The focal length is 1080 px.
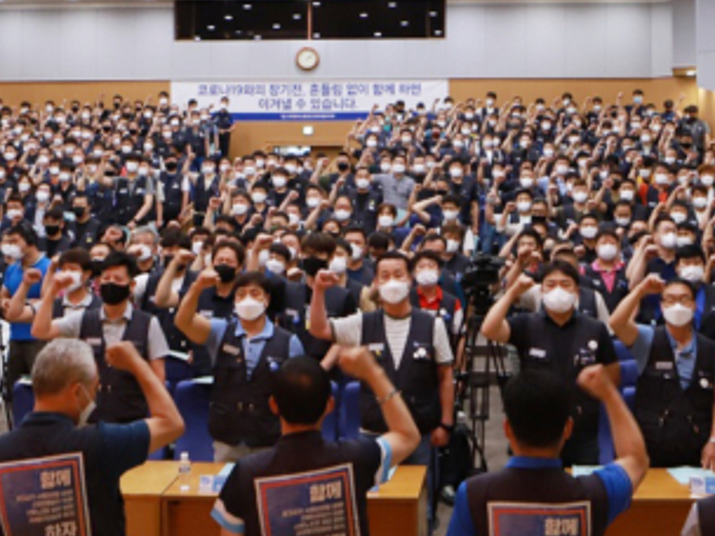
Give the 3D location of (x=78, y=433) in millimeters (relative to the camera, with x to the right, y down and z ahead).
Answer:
(-759, 452, 2986)

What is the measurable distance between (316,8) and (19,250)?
19.1m

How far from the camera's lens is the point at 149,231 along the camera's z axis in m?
8.49

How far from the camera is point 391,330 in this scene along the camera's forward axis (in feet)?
18.2

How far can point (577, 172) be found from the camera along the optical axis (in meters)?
13.7

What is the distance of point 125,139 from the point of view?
18.6 meters

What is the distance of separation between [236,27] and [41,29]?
518 centimetres

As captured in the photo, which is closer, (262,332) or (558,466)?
(558,466)

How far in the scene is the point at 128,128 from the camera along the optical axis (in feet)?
68.2

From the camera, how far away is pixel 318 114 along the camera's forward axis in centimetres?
2682

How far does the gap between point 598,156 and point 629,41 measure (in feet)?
38.3

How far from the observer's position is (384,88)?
1045 inches

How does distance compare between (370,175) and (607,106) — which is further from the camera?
(607,106)

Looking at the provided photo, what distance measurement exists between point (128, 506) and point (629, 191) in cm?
831

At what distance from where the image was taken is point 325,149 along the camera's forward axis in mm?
27158

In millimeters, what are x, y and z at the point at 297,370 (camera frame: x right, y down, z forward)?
(-159, 272, 2905)

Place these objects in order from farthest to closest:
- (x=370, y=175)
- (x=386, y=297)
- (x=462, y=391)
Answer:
1. (x=370, y=175)
2. (x=462, y=391)
3. (x=386, y=297)

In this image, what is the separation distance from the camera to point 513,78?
26414 mm

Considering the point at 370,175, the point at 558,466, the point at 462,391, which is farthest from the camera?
the point at 370,175

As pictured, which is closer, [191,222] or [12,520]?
[12,520]

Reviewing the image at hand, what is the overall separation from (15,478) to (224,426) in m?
2.57

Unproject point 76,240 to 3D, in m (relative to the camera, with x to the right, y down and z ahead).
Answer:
(-2.96, -0.29, 11.52)

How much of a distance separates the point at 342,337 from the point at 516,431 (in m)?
2.91
